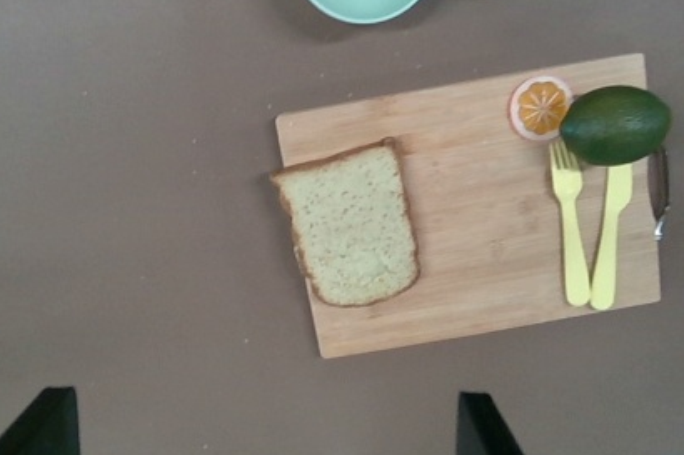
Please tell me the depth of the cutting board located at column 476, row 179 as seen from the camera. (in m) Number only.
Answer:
0.586
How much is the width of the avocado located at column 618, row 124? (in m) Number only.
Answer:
0.083
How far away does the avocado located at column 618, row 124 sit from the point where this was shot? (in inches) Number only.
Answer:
20.3
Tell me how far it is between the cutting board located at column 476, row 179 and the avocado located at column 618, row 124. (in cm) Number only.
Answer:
12.8
